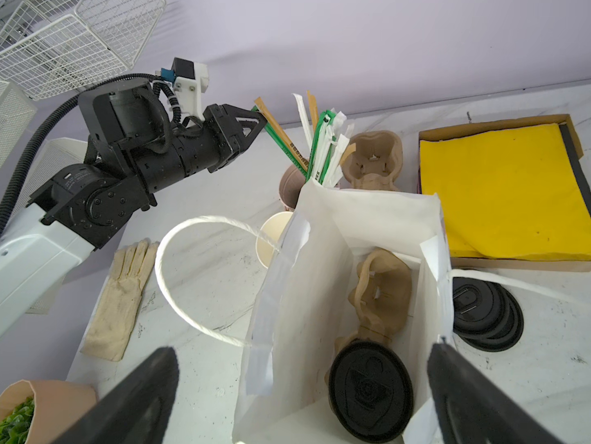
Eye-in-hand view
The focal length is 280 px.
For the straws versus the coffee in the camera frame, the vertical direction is up.
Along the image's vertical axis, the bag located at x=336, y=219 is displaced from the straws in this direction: down.
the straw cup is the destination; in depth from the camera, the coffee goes farther
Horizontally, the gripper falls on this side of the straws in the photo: left
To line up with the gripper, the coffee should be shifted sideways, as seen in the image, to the left.
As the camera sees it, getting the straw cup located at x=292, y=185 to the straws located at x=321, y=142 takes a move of 4.3 centimeters to the right, 4.9 centimeters up and 10.9 centimeters back.
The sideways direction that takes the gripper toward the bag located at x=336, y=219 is right.
